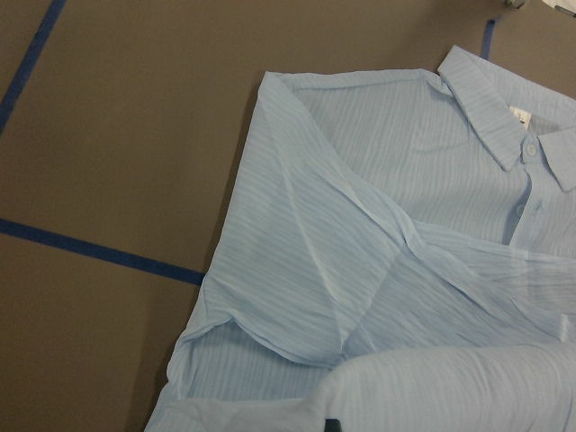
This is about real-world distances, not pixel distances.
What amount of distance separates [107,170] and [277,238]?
0.466 feet

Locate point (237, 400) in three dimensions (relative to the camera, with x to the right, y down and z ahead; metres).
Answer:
(-0.037, 0.133, 0.305)

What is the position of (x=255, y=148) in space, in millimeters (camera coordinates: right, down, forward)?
(-28, -59, 353)

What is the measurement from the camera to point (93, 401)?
28.4 centimetres

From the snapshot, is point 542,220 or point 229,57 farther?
point 542,220

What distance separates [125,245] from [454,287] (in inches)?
10.76

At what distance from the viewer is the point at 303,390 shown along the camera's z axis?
1.042ft

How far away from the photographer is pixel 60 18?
13.57 inches

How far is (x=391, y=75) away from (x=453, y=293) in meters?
0.214

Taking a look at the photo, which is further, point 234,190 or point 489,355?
point 234,190

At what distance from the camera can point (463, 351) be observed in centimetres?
26.3

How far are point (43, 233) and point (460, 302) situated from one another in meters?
0.337

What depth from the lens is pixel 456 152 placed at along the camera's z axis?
0.401 metres

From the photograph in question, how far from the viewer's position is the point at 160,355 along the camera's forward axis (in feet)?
0.988

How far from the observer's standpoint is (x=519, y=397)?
9.99 inches

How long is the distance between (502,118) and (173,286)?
1.171ft

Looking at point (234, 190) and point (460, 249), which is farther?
point (460, 249)

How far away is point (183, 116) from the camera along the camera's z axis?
34.9 centimetres

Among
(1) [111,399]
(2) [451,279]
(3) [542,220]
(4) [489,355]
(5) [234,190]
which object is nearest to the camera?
(4) [489,355]

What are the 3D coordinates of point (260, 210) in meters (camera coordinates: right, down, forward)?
(-0.023, -0.007, 0.340)

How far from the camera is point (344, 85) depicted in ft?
1.282

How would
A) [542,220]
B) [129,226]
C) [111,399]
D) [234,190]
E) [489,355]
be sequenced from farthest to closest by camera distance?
[542,220] > [234,190] > [129,226] > [111,399] > [489,355]

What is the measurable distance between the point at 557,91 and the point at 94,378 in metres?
0.520
